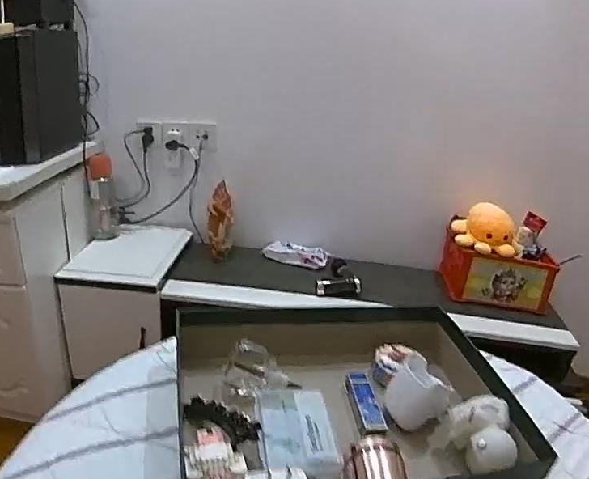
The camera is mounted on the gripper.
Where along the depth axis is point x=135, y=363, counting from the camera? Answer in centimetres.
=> Looks like 44.7 cm.
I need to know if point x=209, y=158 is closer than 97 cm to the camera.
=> No.
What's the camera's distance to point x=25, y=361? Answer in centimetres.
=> The depth is 114.0 cm.
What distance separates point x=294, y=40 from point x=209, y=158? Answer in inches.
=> Roughly 17.2 in.
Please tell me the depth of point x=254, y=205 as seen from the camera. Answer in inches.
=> That's 59.7 in.
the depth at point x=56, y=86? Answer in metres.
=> Looks like 1.206 m.
